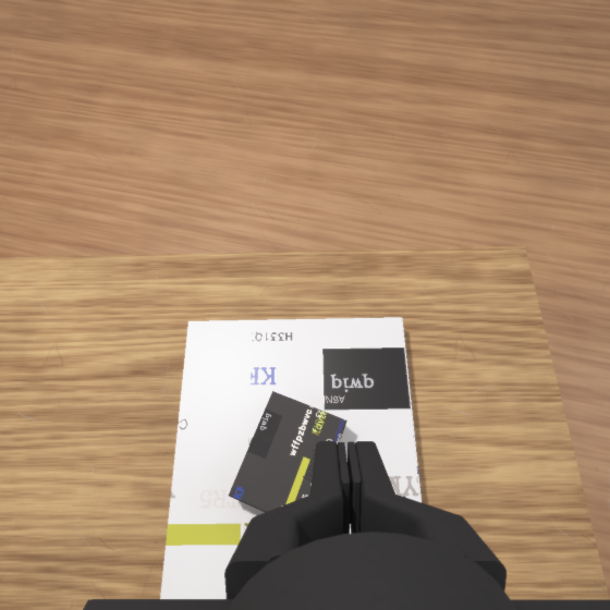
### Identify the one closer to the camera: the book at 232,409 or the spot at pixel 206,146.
The book at 232,409.

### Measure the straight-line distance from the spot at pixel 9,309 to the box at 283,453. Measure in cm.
Approx. 25.1 centimetres.

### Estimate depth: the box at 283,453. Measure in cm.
Approx. 24.8 centimetres.

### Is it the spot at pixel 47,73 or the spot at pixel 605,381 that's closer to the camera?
The spot at pixel 605,381.

